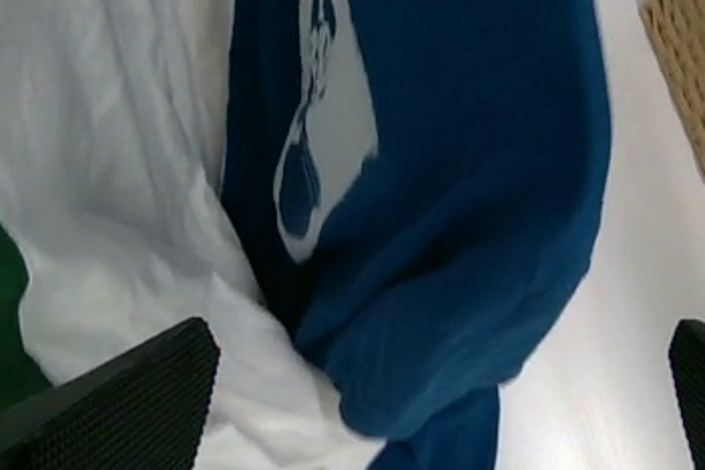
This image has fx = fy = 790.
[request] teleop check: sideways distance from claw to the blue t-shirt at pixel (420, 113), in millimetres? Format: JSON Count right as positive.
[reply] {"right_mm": -12}
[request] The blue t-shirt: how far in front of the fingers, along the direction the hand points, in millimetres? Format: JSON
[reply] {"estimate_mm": 161}
